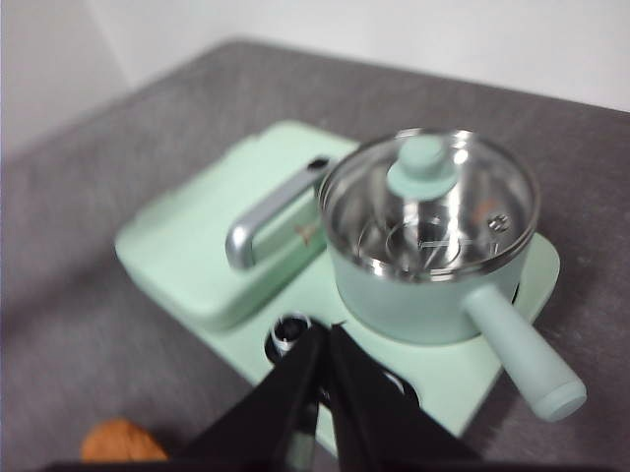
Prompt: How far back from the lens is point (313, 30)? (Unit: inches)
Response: 34.4 in.

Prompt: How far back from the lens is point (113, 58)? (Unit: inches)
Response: 48.0 in.

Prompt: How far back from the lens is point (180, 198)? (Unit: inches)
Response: 18.6 in.

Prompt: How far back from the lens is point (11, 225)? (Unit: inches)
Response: 24.8 in.

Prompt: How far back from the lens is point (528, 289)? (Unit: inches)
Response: 14.4 in.

